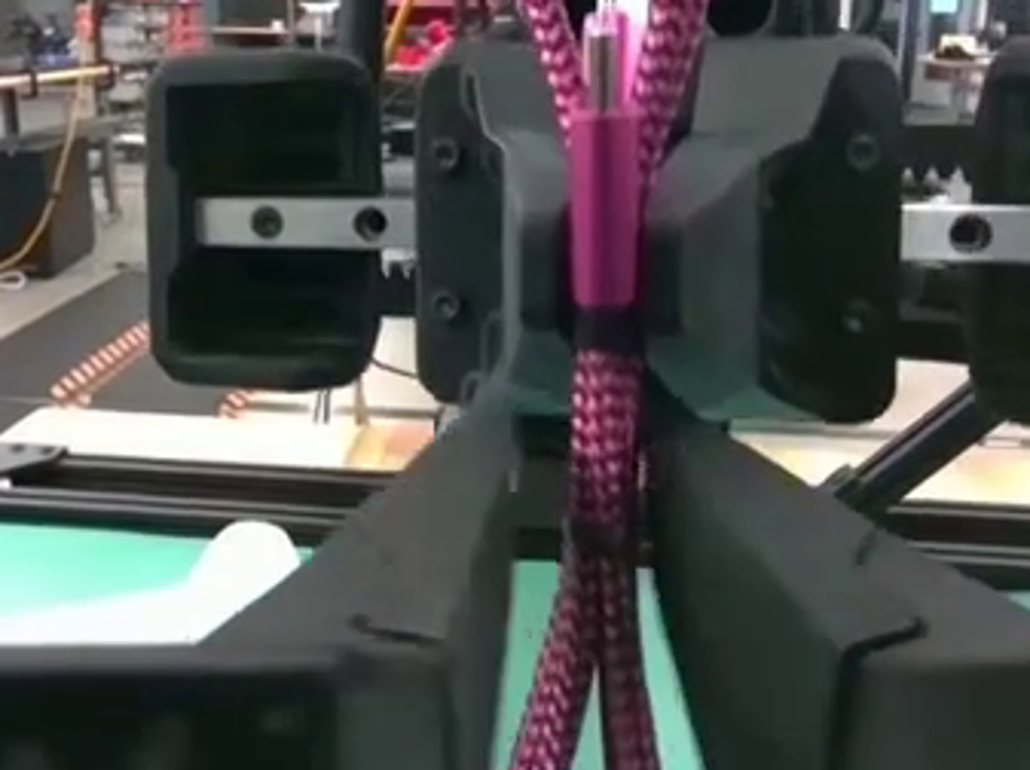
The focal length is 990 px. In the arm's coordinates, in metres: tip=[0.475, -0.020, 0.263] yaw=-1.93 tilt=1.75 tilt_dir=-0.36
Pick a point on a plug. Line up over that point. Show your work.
Plug: pixel (609, 74)
Where the gripper would land: (583, 441)
Error right in the picture ≈ 0.000 m
Error up in the picture ≈ -0.001 m
Picture right, in the arm's axes = (cos(yaw), sin(yaw)) = (cos(-1.93), sin(-1.93)) = (-0.352, -0.936)
Picture up, in the arm's axes = (-sin(yaw), cos(yaw)) = (0.936, -0.352)
Move = error right · picture right + error up · picture up = 0.000 · (-0.352, -0.936) + (-0.001) · (0.936, -0.352) = (-0.001, 0.000) m
New position = tip + move = (0.475, -0.020) + (-0.001, 0.000) = (0.474, -0.020) m
Length of the move = √((-0.001)² + 0.000²) = 0.001 m
Lined up before moving (within 0.02 m)? 0.001 < 0.02, so yes
